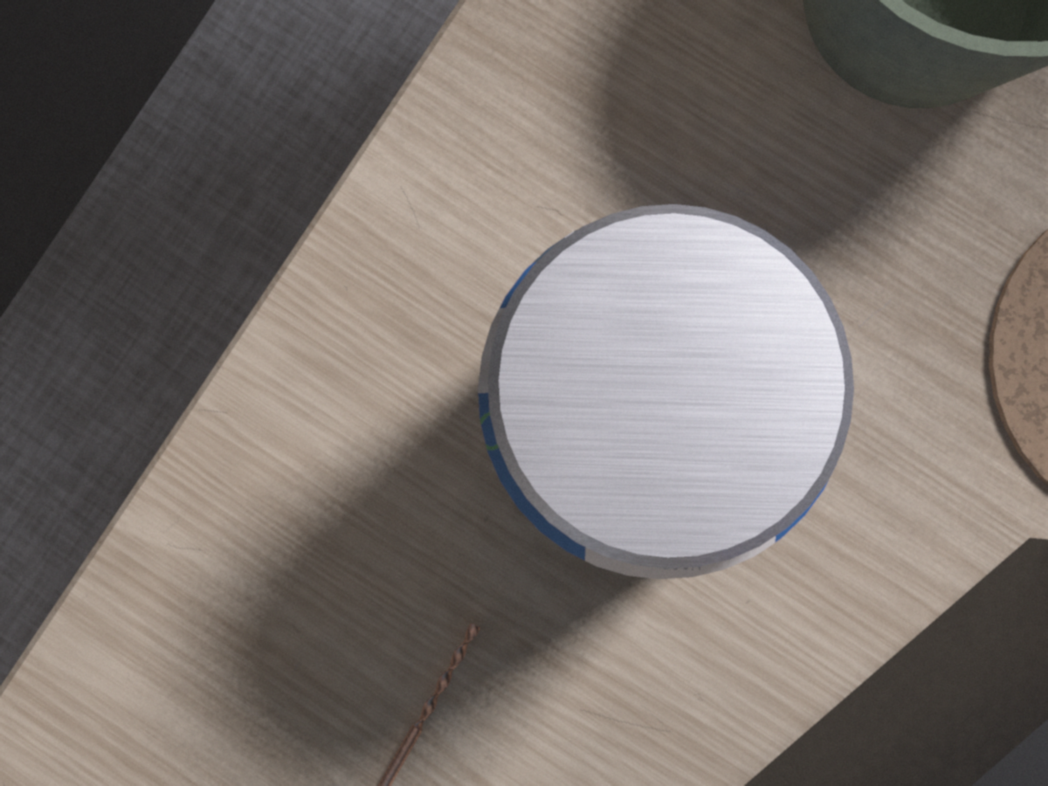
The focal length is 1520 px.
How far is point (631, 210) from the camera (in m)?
0.263
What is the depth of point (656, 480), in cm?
25.8
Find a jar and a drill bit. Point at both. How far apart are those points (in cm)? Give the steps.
Jar: at (665, 391), depth ≈ 25.9 cm
Drill bit: at (427, 710), depth ≈ 38.9 cm
Gap in the image plane ≈ 9.5 cm
Depth gap = 38.9 - 25.9 = 13.0 cm
Straight-line distance = sqrt(gap in the image plane^2 + depth gap^2) = sqrt(9.5^2 + 13.0^2) = 16.1 cm
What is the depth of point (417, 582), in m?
0.393
